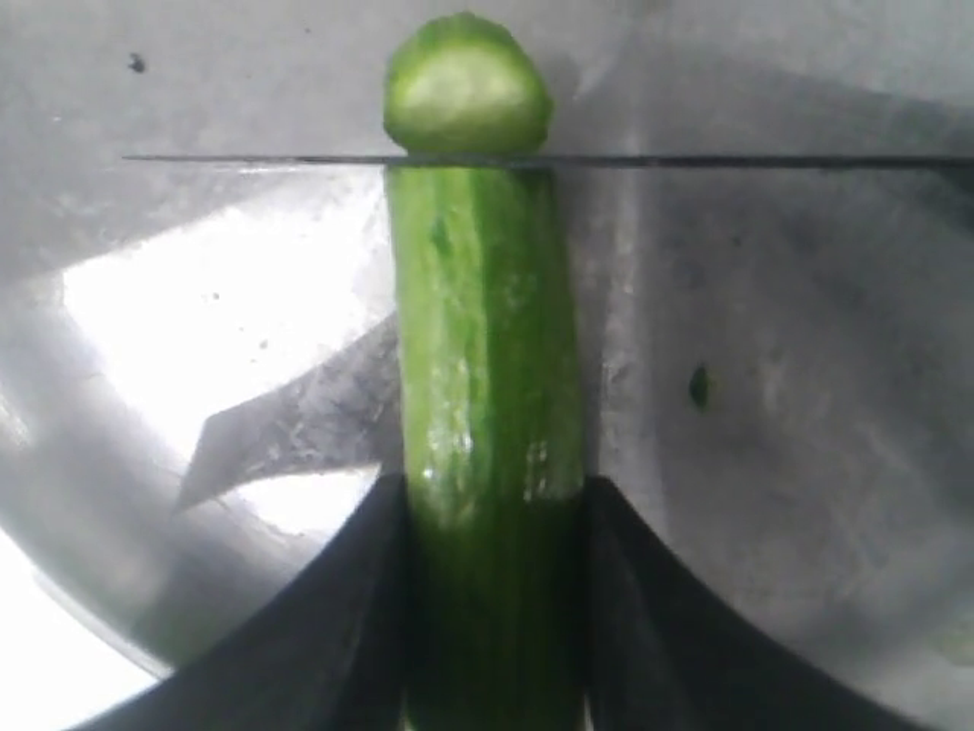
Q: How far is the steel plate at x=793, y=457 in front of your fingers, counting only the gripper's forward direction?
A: 1.4 cm.
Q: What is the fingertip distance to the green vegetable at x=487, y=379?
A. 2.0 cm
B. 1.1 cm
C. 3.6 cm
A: C
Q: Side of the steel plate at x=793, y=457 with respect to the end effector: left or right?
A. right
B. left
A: A
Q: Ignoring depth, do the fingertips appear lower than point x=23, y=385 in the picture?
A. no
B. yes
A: B
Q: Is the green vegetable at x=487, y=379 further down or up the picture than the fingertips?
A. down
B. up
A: B
